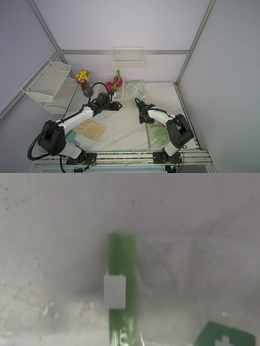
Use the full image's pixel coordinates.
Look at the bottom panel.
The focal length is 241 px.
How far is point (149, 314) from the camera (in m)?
0.121
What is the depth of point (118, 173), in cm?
10.0
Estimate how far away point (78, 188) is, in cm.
10.0
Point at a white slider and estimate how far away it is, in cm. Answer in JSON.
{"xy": [115, 292], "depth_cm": 11.3}
